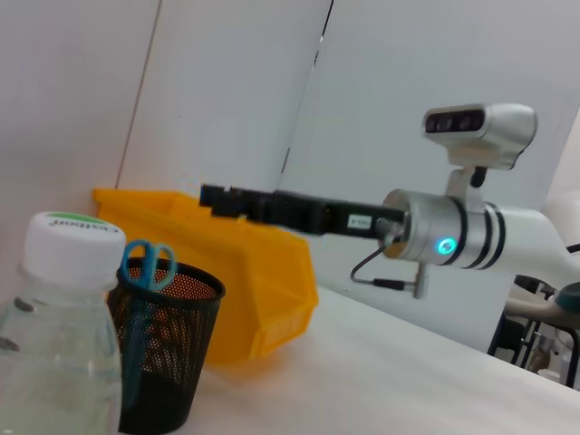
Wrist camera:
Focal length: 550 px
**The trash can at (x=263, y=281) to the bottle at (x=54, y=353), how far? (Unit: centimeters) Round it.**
43 centimetres

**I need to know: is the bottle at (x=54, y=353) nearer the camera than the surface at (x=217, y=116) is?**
Yes

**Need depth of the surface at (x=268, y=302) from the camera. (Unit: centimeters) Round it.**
61 centimetres

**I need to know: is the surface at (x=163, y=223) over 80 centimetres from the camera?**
No

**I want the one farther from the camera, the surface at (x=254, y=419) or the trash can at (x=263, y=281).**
The trash can at (x=263, y=281)

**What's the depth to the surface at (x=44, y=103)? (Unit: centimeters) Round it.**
46 centimetres

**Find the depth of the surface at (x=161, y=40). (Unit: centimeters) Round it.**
56 centimetres

